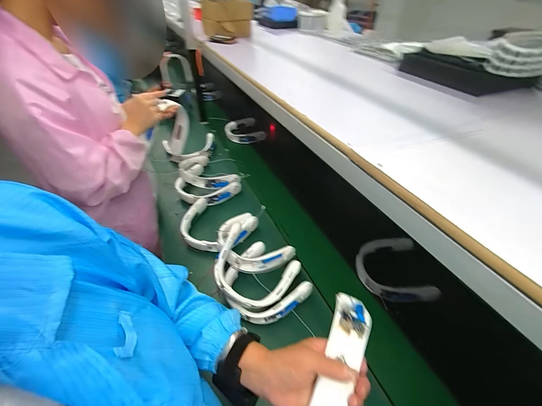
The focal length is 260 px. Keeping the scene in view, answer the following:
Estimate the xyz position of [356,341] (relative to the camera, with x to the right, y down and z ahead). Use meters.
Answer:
(0.114, 0.184, 0.345)

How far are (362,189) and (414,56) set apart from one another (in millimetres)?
699

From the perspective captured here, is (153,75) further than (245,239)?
Yes

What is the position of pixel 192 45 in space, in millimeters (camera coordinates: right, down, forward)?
(-406, -813, 1345)

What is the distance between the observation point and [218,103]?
1.938 metres

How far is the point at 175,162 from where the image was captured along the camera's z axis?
1.306 metres

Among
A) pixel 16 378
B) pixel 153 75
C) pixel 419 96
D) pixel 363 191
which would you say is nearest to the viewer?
pixel 16 378

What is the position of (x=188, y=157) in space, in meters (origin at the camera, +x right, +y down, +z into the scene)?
(-0.390, -0.215, 1.237)

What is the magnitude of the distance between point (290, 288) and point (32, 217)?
602mm

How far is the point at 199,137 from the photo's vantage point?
151.6 cm

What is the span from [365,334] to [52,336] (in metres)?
0.339

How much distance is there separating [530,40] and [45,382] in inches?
41.82

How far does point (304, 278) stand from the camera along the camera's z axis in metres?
0.762

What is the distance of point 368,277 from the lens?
0.766 m

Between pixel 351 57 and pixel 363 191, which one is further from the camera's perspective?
pixel 351 57

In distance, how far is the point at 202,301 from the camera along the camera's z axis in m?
0.415

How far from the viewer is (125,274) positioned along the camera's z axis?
0.951 ft

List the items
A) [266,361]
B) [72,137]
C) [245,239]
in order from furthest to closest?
[245,239]
[72,137]
[266,361]

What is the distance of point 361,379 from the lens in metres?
0.314

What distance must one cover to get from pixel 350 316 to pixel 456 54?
0.872 meters

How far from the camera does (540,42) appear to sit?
0.637 metres

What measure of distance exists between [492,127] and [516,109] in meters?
0.135

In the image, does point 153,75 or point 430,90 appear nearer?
point 430,90
